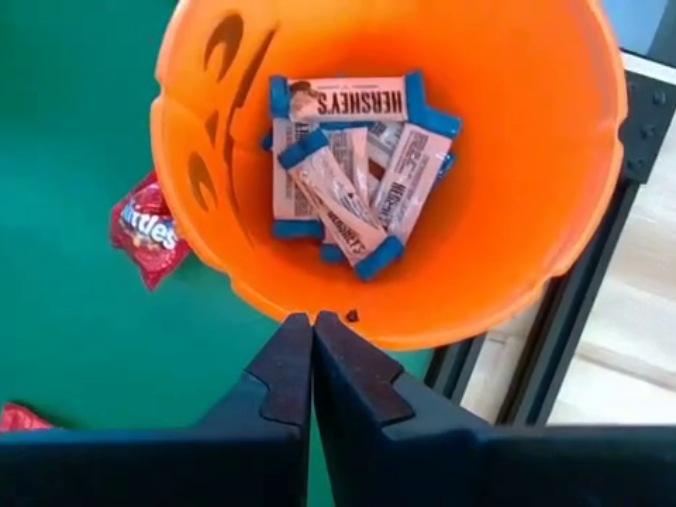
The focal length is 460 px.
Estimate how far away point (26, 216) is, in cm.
32.3
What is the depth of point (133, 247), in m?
0.29
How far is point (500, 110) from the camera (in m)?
0.23
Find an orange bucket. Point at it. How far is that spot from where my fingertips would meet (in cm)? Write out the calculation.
Where the fingertips would meet: at (314, 331), depth: about 10.9 cm
Orange bucket: at (234, 268), depth: about 18.4 cm
Ahead = object depth - fingertip depth = 18.4 - 10.9 = 7.5 cm
Right of the fingertips: about -2.5 cm
Down from the fingertips: about -1.3 cm
Distance = sqrt(ahead^2 + right^2 + down^2) = sqrt(7.5^2 + (-2.5)^2 + (-1.3)^2) = 8.0 cm
